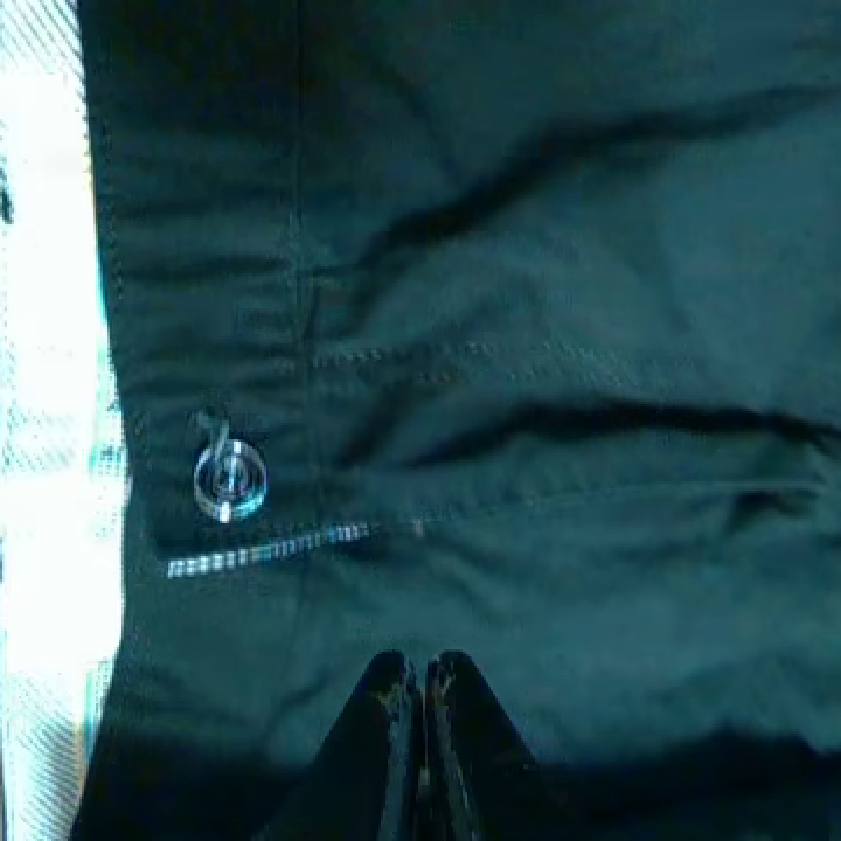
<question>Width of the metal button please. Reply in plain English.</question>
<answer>Measured across, the metal button comes to 1.6 centimetres.</answer>
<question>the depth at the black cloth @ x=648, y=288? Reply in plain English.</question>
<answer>The photo places the black cloth @ x=648, y=288 at a depth of 19.3 centimetres.</answer>
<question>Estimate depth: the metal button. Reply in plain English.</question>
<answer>From the lens, the metal button is about 17.8 centimetres away.</answer>
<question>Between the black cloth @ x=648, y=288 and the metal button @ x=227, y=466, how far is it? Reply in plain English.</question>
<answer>In the real scene, the metal button @ x=227, y=466 and the black cloth @ x=648, y=288 are separated by 11.3 centimetres, point to point.</answer>
